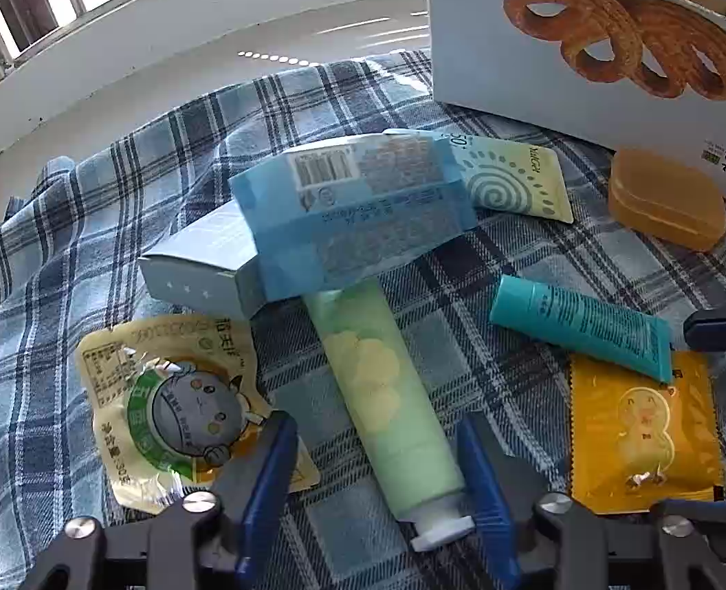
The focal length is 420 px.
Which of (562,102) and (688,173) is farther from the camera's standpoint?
(562,102)

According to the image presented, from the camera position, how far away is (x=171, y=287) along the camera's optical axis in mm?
131

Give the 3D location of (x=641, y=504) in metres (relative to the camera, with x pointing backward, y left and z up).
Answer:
(-0.094, -0.083, -0.062)

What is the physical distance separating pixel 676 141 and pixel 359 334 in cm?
18.2

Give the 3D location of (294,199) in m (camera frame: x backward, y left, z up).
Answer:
(-0.111, 0.018, 0.026)

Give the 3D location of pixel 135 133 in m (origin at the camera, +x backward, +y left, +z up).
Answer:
(-0.230, 0.147, 0.105)

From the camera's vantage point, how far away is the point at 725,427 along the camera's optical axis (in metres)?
0.104

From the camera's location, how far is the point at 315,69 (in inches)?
9.94

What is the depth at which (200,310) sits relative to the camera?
130 millimetres

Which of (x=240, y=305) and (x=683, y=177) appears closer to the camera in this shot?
(x=240, y=305)

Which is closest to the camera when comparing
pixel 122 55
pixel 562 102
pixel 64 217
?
pixel 562 102

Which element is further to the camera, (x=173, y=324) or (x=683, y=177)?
(x=683, y=177)

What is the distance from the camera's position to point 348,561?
105 mm

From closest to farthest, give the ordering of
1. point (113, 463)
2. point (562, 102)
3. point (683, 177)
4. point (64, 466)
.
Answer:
1. point (113, 463)
2. point (64, 466)
3. point (683, 177)
4. point (562, 102)

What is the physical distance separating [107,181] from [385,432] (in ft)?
0.751

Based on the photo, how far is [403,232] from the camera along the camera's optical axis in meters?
0.122

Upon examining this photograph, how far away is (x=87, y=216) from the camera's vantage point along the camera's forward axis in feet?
0.711

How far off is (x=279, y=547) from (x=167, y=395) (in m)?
0.057

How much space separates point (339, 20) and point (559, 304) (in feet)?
1.225

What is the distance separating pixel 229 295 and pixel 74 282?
0.421 feet

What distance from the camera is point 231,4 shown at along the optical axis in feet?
1.217

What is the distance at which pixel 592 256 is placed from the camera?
15.3cm

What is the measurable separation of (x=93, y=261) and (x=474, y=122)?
219mm
